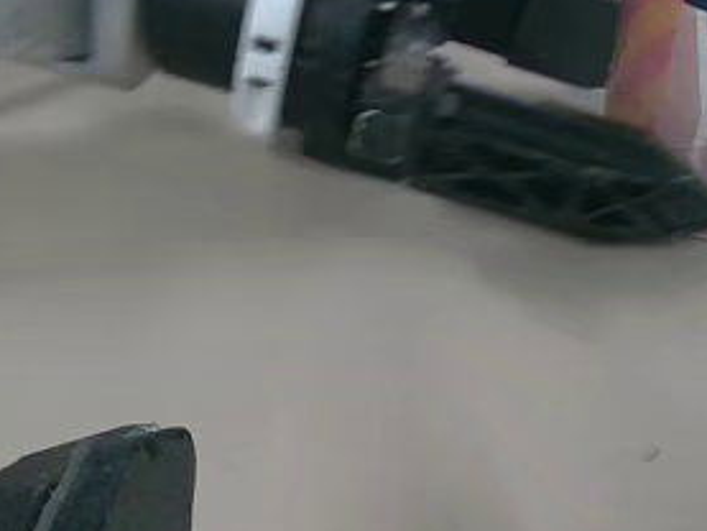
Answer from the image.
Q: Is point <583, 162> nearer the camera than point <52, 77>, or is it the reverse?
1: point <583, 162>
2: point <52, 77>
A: 1
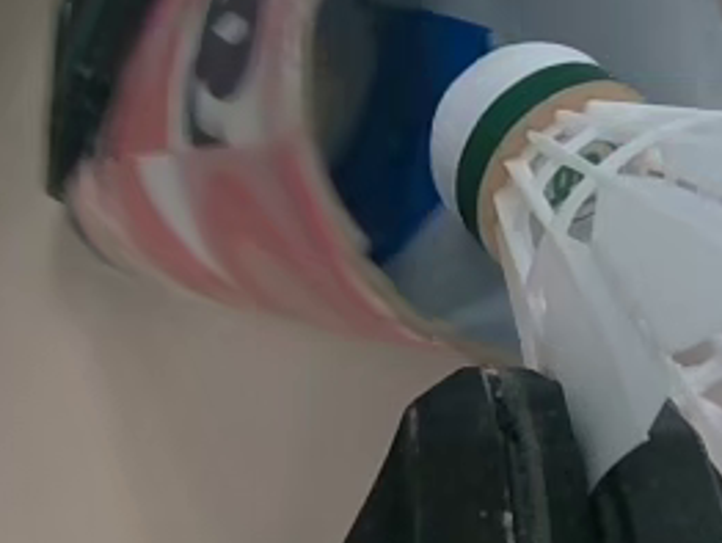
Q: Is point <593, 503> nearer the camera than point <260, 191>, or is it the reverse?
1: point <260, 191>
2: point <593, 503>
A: 2
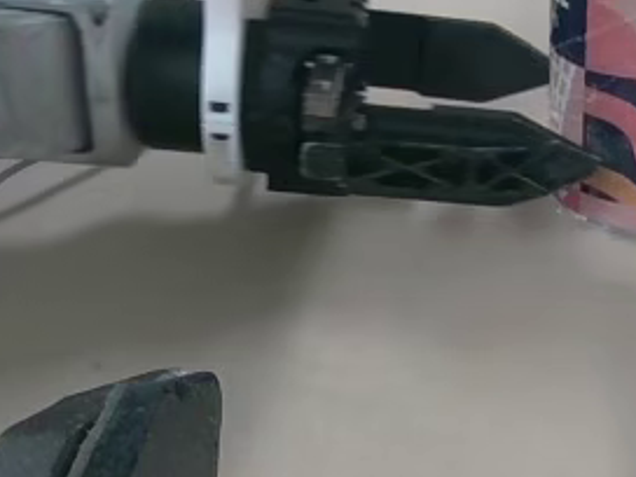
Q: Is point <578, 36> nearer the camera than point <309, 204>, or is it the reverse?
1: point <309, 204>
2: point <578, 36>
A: 2
